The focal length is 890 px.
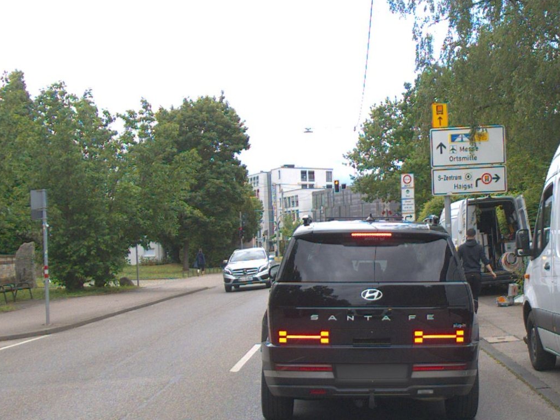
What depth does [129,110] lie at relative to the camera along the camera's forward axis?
36749 millimetres

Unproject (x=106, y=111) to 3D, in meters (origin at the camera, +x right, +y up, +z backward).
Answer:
(-6.51, 3.53, -34.70)

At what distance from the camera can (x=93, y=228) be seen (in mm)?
34313

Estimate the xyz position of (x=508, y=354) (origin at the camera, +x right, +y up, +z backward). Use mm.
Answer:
(3113, -1885, -11853)

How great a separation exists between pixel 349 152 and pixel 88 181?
32574 mm

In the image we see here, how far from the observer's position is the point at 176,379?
410 inches

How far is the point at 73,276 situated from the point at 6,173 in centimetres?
1117

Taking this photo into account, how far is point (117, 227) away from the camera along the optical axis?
34.3 m

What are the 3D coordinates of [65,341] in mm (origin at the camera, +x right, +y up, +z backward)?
(-4141, -2427, -17690)

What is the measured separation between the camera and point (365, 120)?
64.5m

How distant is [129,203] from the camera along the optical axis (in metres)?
33.9

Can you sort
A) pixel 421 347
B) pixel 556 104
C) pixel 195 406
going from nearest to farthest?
pixel 421 347 → pixel 195 406 → pixel 556 104

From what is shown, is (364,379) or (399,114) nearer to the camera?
(364,379)

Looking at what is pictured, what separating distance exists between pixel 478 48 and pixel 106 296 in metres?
17.1

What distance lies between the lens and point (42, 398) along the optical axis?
9.62 m

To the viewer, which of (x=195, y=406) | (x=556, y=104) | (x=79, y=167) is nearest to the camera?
(x=195, y=406)

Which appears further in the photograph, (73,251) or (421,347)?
(73,251)

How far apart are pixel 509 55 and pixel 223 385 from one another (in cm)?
1390

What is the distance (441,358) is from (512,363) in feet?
15.1

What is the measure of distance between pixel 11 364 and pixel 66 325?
23.8ft

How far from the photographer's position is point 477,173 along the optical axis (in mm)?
23474

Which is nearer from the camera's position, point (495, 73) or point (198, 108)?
point (495, 73)

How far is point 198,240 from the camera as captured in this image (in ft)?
200
